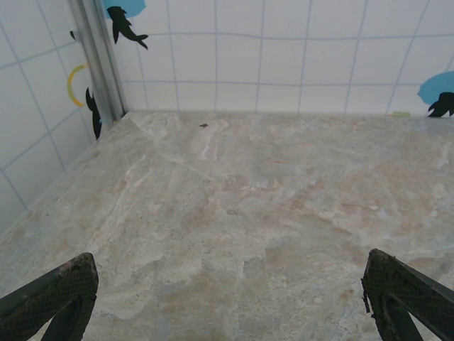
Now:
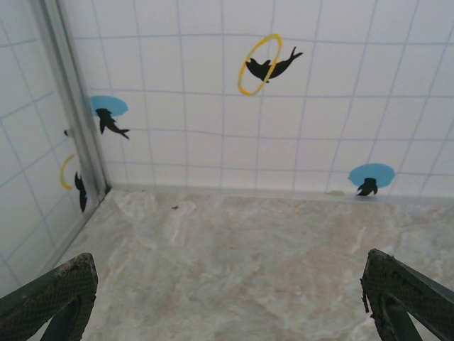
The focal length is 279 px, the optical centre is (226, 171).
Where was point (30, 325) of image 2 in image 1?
on the gripper
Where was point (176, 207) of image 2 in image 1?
[205, 125]
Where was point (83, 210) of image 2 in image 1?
[97, 137]
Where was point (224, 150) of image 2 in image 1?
[262, 58]
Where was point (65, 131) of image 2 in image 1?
[71, 32]
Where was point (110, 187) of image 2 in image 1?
[127, 111]
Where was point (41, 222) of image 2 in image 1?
[46, 134]
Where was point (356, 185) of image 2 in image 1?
[427, 104]
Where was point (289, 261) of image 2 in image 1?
[354, 175]
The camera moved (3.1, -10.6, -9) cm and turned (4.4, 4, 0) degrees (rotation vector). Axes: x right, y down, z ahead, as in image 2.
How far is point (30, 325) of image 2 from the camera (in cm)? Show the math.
Match in image 1: it moves with the camera, so can't triangulate
Estimated depth: about 6.5 cm
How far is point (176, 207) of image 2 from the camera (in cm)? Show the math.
Match in image 1: (205, 125)
Lens distortion: small
Without the rotation = (205, 125) rotated by (-4.4, -4, 0) degrees = (186, 147)
Shift in y = 147 - 207 = -60 px
Pixels from centre = 147 - 171 = -24 px
Depth = (focal length * move down - pixels from centre * move ahead) / shift = (279 * (-10.6) - (-24) * (-9)) / (-60) = (-2957.4 - 216) / (-60) = -3173.4 / (-60) = 52.9 cm
